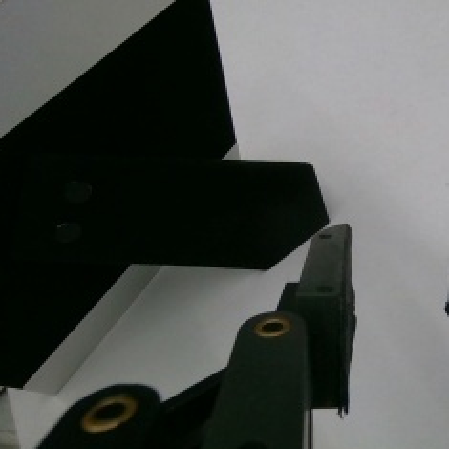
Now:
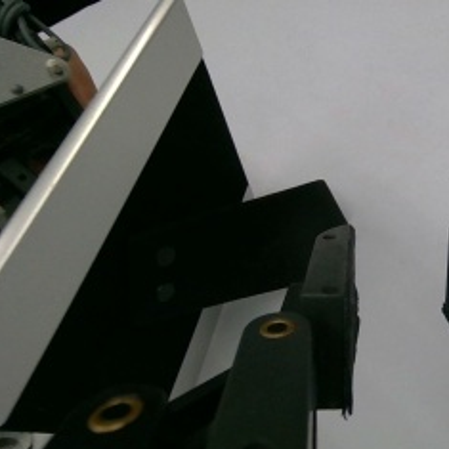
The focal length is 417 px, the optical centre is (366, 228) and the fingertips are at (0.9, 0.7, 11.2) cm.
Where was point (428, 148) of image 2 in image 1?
[429, 148]
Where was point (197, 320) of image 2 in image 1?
[120, 274]
